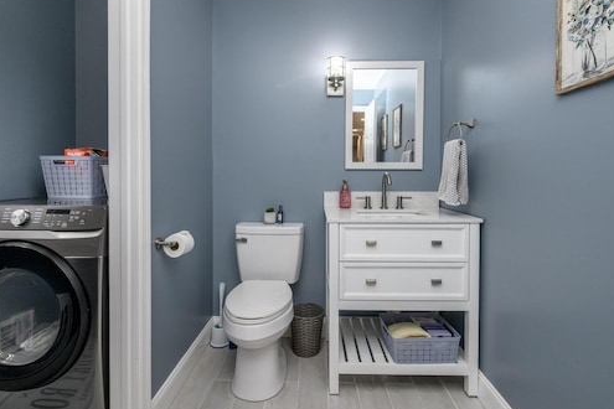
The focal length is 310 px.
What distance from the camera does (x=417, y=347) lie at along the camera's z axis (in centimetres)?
161

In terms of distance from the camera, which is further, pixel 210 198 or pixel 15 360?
pixel 210 198

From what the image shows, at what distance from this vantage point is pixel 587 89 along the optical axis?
0.91 meters

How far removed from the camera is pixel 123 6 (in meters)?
1.14

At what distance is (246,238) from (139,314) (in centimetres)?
80

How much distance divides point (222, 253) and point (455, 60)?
1969mm

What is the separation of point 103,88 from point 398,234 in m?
2.14

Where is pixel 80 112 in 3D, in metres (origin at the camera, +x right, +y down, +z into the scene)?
(-1.53, -0.63, 2.09)

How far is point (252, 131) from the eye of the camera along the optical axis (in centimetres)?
213

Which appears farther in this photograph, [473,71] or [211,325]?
[211,325]

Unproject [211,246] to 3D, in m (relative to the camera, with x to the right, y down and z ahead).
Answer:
(-0.65, 0.28, 2.18)

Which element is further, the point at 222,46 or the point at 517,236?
the point at 222,46

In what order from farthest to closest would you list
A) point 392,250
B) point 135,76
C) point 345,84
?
point 345,84 > point 392,250 > point 135,76

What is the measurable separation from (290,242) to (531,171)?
1311 mm

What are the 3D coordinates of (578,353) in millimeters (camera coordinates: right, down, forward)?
(840, 457, 973)

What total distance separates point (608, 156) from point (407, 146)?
4.23 feet

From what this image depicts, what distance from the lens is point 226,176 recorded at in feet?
7.11

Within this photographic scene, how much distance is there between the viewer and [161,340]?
1472mm

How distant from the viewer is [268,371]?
5.25ft

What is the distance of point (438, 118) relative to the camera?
209 centimetres

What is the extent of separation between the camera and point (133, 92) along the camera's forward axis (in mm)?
1184

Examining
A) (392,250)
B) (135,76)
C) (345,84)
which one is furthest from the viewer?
(345,84)

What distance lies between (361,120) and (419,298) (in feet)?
3.88
